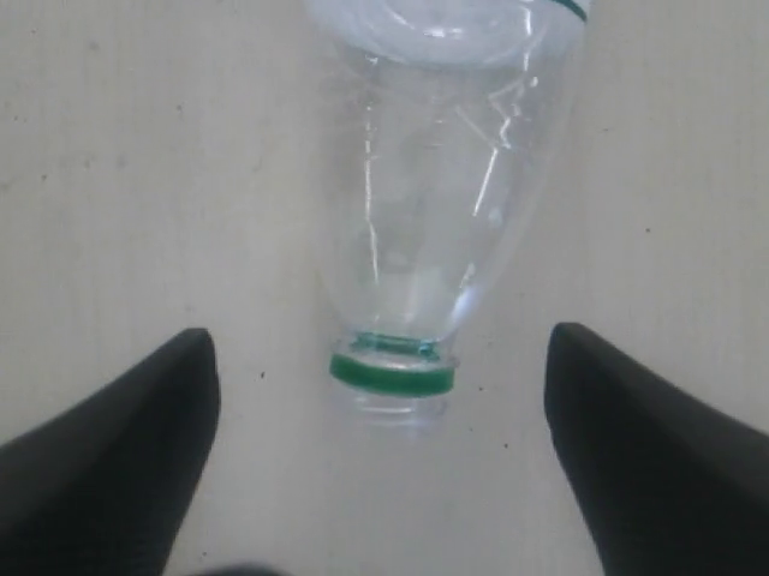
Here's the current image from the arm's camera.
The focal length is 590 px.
Question: What's the fingertip-to-target distance if the target is the bottle?
Answer: 102 mm

